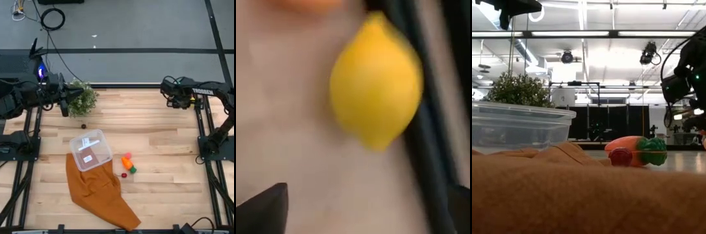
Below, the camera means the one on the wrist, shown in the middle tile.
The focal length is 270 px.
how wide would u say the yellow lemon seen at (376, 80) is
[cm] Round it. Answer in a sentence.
The yellow lemon seen at (376, 80) measures 4 cm across.
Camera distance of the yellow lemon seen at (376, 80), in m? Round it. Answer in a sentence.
Seen from the camera, the yellow lemon seen at (376, 80) lies at a depth of 0.12 m.
